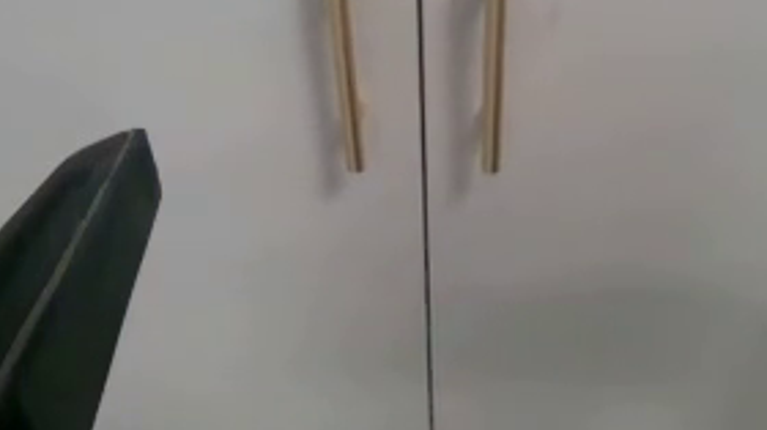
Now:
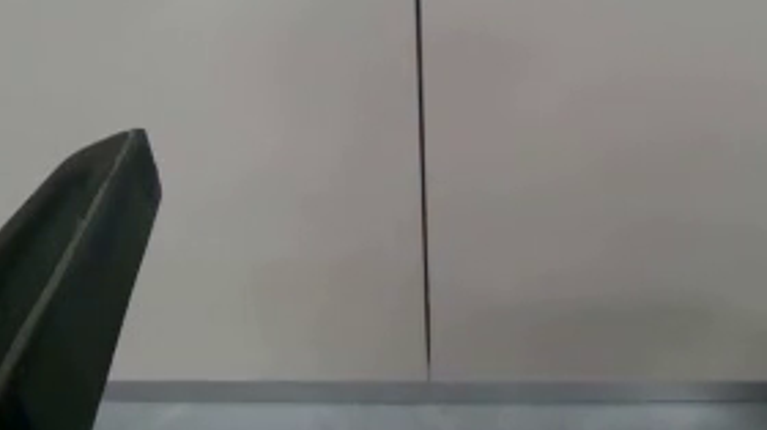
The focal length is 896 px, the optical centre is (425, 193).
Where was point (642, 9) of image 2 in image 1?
[606, 256]
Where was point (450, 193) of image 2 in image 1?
[453, 372]
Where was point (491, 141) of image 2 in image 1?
[486, 338]
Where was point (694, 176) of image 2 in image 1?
[651, 361]
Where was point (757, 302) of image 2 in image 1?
out of view
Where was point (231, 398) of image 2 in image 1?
out of view
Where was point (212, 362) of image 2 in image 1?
out of view
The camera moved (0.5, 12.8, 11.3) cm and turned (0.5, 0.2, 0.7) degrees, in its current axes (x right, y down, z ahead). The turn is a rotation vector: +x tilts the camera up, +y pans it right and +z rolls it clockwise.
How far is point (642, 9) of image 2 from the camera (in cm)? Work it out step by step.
Match in image 1: (606, 256)
Lens distortion: small
Corrected for the turn = (606, 256) rotated by (-0.5, -0.2, -0.7) degrees = (604, 262)
Shift in y = 262 − 9 = 253 px
Pixels from centre = 262 − 193 = 69 px
Depth = (focal length × move down − pixels from centre × move ahead) ÷ shift = (896 × 12.8 − 69 × 11.3) ÷ 253 = (11468.8 − 779.7) ÷ 253 = 10689.1 ÷ 253 = 42.2 cm
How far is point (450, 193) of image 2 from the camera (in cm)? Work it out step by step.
Match in image 1: (453, 372)
Lens distortion: small
Corrected for the turn = (453, 372) rotated by (-0.5, -0.2, -0.7) degrees = (452, 380)
Shift in y = 380 − 193 = 187 px
Pixels from centre = 380 − 193 = 187 px
Depth = (focal length × move down − pixels from centre × move ahead) ÷ shift = (896 × 12.8 − 187 × 11.3) ÷ 187 = (11468.8 − 2113.1) ÷ 187 = 9355.7 ÷ 187 = 50.0 cm
